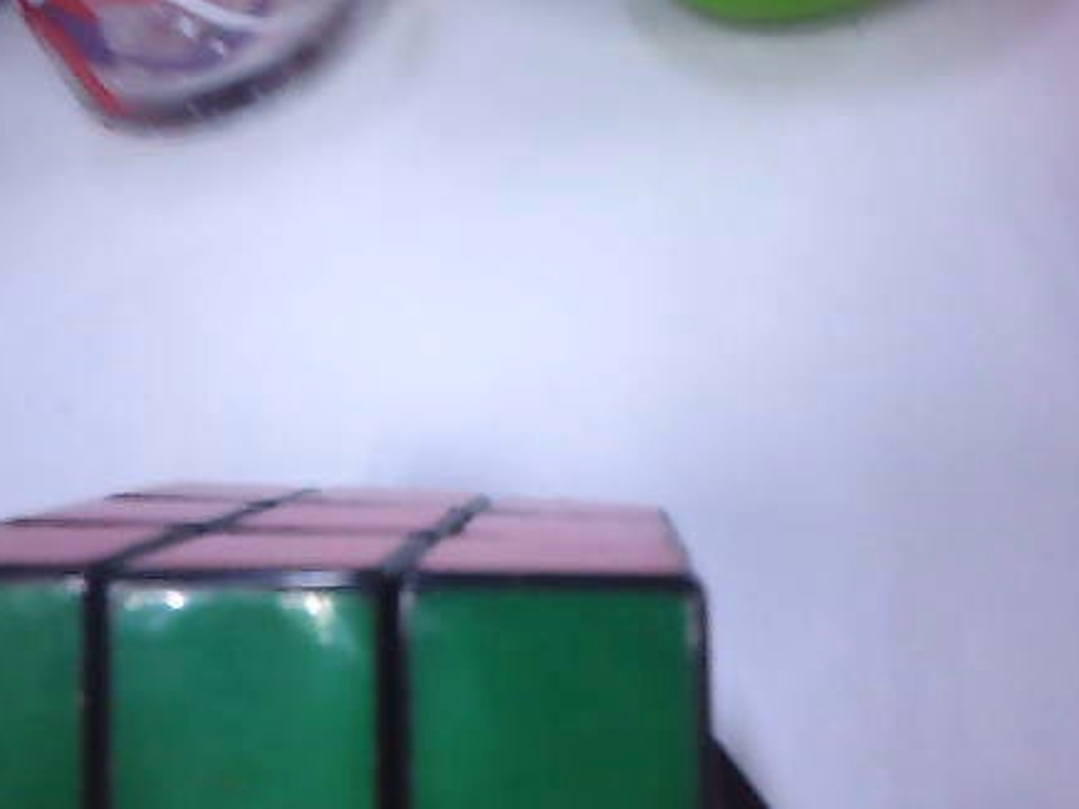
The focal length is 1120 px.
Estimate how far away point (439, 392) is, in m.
0.18
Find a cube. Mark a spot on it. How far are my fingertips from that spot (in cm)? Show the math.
Where the fingertips would meet: pixel (329, 748), depth ≈ 9.6 cm
Cube: pixel (555, 649), depth ≈ 6.9 cm
Forward = object depth − fingertip depth = 6.9 − 9.6 = -2.7 cm
Right of the fingertips ≈ 1.6 cm
Down from the fingertips ≈ -1.6 cm
Distance = √(forward² + right² + down²) = √((-2.7)² + 1.6² + (-1.6)²) = 3.5 cm
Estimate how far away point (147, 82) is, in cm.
23.2
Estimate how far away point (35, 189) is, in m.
0.25
